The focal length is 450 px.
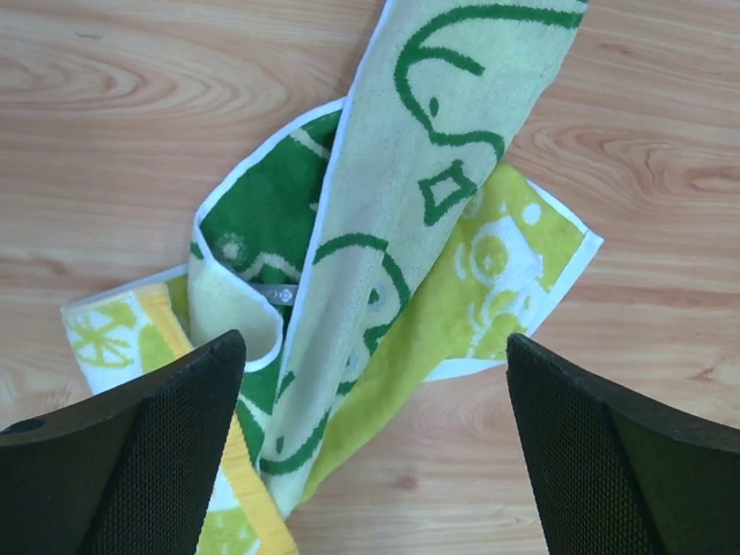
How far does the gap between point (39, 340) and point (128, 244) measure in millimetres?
79

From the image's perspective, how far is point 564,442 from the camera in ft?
0.334

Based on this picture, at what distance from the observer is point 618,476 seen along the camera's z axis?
80 millimetres

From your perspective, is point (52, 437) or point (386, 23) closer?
point (52, 437)

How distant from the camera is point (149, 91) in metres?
0.267

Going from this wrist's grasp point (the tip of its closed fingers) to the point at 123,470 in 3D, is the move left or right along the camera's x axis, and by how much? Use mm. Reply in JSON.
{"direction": "left", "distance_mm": 44}

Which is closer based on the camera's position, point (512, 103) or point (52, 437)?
point (52, 437)

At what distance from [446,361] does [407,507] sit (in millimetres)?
114

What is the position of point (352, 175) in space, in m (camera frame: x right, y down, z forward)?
(-0.015, -0.063, 0.270)

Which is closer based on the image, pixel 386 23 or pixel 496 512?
pixel 386 23

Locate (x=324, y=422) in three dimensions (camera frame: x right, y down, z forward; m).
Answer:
(-0.032, 0.085, 0.271)

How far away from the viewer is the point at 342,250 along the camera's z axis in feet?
0.897

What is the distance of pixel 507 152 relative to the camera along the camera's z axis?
0.314 meters

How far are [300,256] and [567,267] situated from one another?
19.3cm

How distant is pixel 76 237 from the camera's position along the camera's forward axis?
0.268 meters

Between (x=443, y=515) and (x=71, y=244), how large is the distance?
1.033ft

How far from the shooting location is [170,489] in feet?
0.316

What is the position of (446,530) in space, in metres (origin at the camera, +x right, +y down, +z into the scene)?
(0.053, 0.190, 0.341)

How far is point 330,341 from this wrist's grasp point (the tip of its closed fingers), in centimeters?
12.6

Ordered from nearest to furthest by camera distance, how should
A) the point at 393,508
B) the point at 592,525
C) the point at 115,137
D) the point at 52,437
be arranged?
1. the point at 52,437
2. the point at 592,525
3. the point at 115,137
4. the point at 393,508

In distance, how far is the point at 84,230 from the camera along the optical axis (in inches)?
10.57

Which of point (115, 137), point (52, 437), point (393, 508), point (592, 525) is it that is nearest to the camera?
point (52, 437)

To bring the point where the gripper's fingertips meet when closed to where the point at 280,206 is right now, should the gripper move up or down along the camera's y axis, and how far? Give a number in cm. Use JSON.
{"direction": "up", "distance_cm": 6.6}

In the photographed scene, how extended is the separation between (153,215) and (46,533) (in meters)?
0.242

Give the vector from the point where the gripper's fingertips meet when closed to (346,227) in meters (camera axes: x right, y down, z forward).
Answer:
(-0.018, -0.053, 0.124)

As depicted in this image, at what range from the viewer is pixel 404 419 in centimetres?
32.3

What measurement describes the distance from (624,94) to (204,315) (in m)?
0.330
